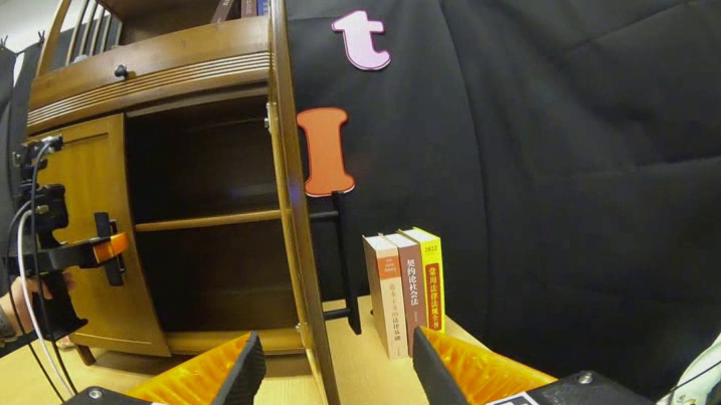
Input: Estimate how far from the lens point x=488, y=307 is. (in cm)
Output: 116.2 centimeters.
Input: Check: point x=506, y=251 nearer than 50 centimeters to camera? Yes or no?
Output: No.
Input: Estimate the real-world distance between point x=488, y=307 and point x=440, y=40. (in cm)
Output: 122.5 centimeters.
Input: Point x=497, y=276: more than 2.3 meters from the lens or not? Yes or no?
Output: No.
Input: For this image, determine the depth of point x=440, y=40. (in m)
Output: 1.118 meters.
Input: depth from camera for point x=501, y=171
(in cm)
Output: 107.9 centimeters.
